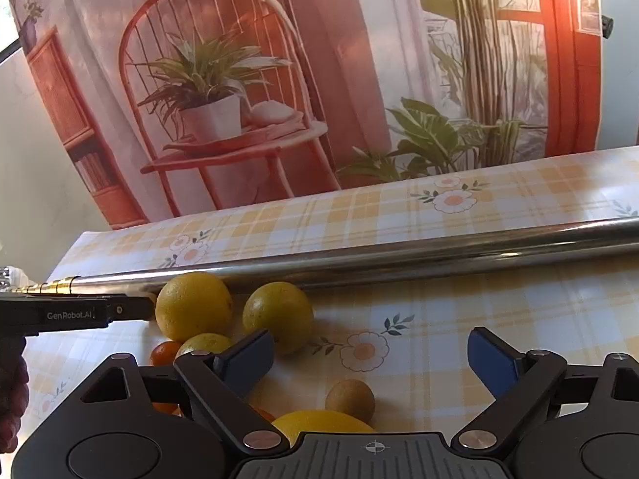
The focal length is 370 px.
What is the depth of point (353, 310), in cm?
25.0
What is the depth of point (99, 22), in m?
0.478
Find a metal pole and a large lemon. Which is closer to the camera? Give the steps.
Metal pole: pixel (574, 241), depth: about 22.4 cm
Large lemon: pixel (293, 422), depth: about 14.7 cm
Depths: 14.7 < 22.4
Closer to the camera: large lemon
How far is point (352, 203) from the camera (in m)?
0.355
